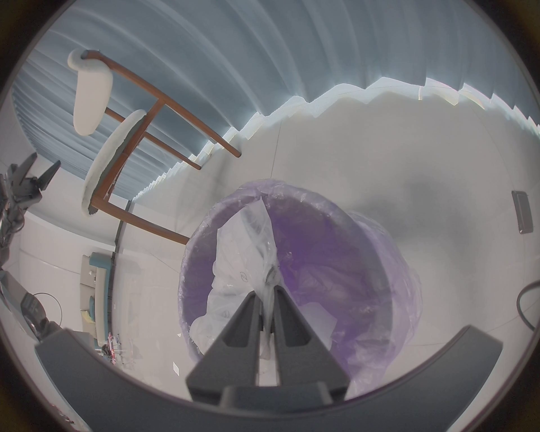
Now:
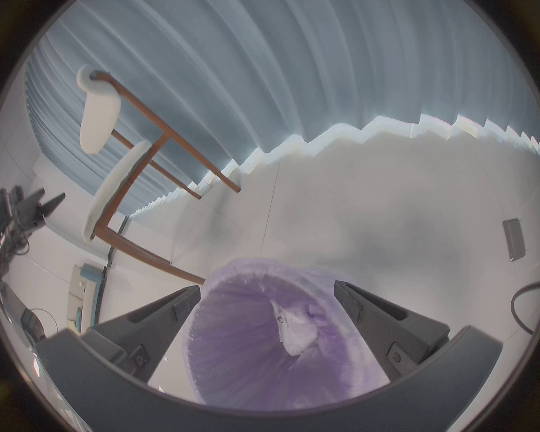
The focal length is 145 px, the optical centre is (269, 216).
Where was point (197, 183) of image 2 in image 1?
[197, 154]
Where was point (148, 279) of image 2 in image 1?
[154, 256]
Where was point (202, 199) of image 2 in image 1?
[202, 169]
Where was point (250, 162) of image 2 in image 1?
[249, 127]
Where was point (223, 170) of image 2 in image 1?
[222, 136]
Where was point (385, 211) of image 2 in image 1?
[392, 167]
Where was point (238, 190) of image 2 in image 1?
[238, 155]
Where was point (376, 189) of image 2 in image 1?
[383, 146]
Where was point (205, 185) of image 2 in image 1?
[205, 156]
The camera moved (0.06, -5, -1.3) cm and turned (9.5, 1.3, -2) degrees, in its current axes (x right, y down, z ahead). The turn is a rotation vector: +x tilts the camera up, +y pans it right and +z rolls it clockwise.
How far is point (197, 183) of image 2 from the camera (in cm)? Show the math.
In image 1: (197, 154)
Lens distortion: too large to triangulate
Depth ≈ 91.7 cm
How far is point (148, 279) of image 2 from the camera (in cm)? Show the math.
In image 1: (154, 256)
Lens distortion: too large to triangulate
Depth ≈ 75.6 cm
